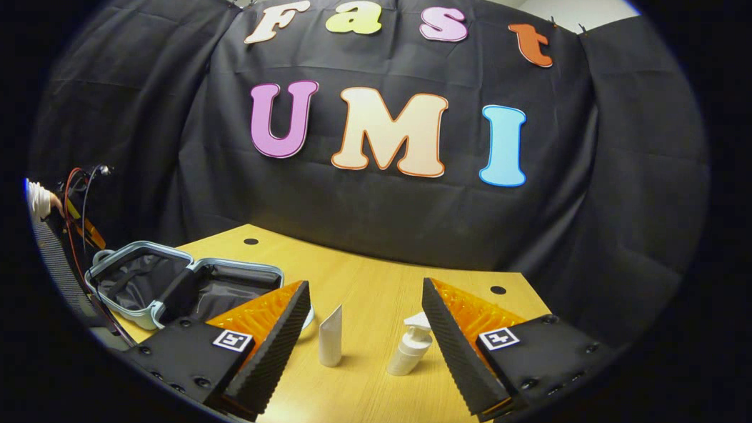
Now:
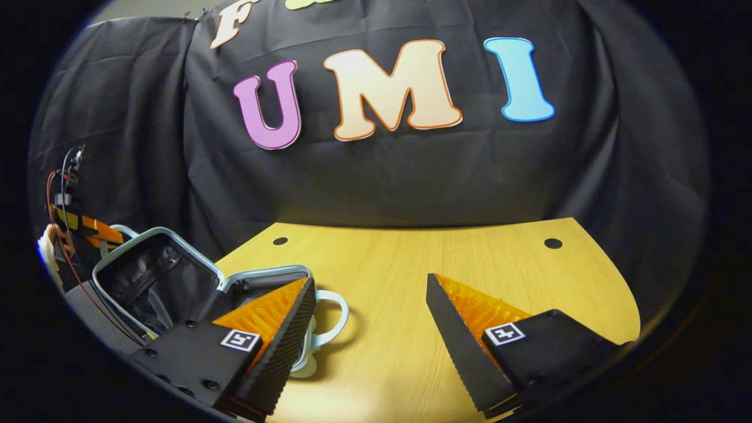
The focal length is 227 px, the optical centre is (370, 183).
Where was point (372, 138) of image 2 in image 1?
[362, 172]
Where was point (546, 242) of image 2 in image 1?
[492, 288]
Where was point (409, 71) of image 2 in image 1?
[411, 120]
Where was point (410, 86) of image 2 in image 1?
[407, 135]
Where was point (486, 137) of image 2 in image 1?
[459, 193]
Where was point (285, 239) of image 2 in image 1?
[255, 241]
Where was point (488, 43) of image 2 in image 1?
[486, 110]
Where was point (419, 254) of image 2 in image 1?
[379, 280]
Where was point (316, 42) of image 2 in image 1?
[341, 70]
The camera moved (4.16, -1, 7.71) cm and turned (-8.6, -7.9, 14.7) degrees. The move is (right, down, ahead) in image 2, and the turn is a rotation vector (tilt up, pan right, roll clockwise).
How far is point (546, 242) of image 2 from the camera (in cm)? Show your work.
Match in image 1: (492, 288)
Lens distortion: too large to triangulate
Depth ≈ 49.5 cm
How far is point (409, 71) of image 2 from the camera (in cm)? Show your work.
Match in image 1: (411, 120)
Lens distortion: too large to triangulate
Depth ≈ 58.1 cm
